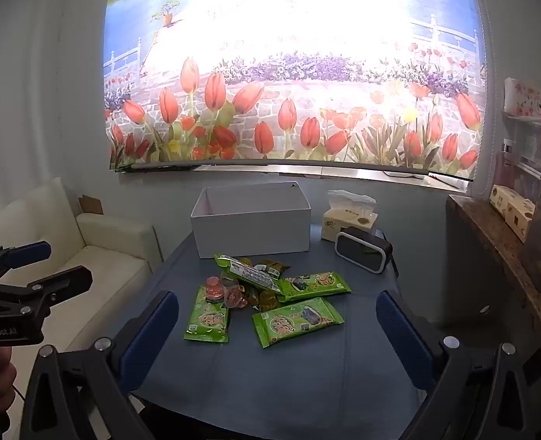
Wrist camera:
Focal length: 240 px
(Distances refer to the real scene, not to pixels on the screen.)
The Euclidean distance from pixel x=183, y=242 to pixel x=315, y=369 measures 50.2cm.
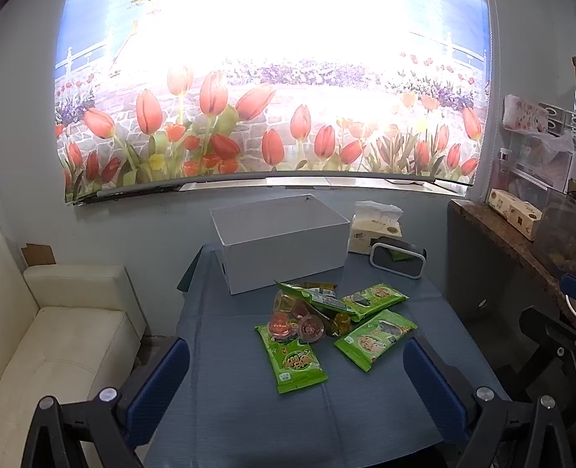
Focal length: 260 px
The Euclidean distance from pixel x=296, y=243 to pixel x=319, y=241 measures 5.6cm.
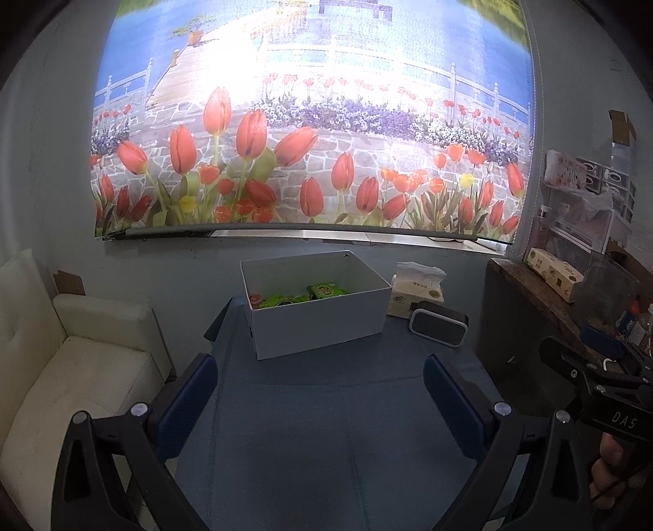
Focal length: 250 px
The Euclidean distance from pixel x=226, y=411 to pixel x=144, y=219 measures 57.6cm.
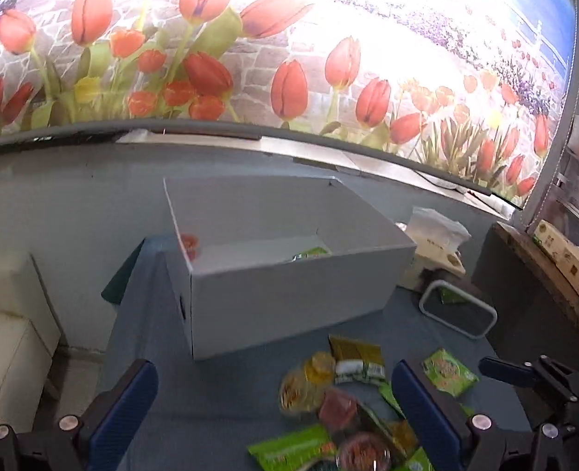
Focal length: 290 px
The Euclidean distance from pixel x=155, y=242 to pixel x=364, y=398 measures 37.7cm.
